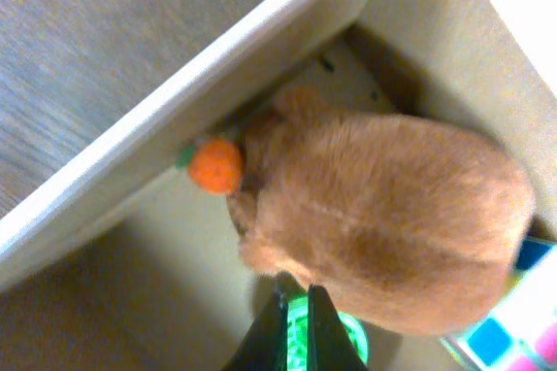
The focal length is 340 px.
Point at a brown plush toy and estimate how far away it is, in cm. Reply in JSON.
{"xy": [381, 202], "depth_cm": 11.1}
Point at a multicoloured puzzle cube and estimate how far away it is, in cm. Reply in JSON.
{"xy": [551, 328], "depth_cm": 13.5}
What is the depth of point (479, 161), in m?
0.112
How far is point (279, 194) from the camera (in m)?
0.120
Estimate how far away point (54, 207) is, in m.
0.078
